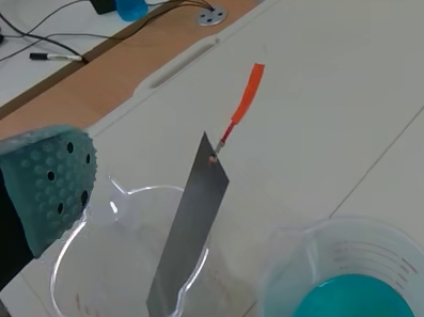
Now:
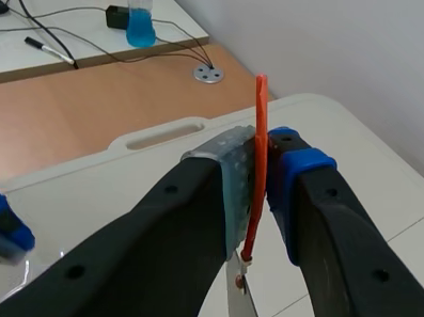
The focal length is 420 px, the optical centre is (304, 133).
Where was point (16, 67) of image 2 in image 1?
[34, 83]
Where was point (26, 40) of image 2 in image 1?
[30, 56]
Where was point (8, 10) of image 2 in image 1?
[3, 38]
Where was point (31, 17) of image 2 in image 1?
[26, 34]
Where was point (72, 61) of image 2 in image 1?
[79, 57]
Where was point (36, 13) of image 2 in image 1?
[28, 28]
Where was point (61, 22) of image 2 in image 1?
[54, 27]
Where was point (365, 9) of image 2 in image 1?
out of view
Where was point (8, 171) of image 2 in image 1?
hidden
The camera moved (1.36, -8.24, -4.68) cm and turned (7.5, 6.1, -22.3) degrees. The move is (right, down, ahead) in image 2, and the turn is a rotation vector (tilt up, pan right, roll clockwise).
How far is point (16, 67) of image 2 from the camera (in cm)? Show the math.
In image 1: (34, 83)
Lens distortion: too large to triangulate
Depth by eye ≈ 85.6 cm
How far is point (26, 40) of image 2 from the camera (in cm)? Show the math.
In image 1: (30, 56)
Lens distortion: too large to triangulate
Depth by eye ≈ 92.5 cm
